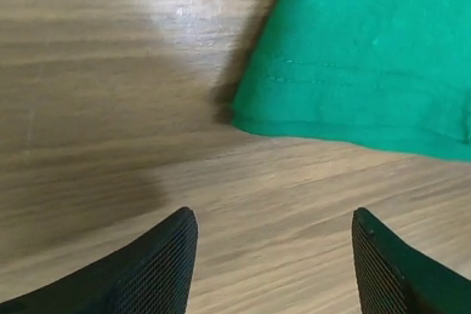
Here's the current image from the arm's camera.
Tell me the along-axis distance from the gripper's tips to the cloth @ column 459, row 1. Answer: Roughly 0.081 meters ahead of the tips.
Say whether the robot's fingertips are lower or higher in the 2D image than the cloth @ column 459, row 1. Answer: The robot's fingertips are lower in the 2D image.
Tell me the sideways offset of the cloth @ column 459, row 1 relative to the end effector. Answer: I'd say 0.071 meters right.
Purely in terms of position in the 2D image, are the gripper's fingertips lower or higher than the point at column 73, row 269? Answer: The gripper's fingertips are higher in the 2D image.
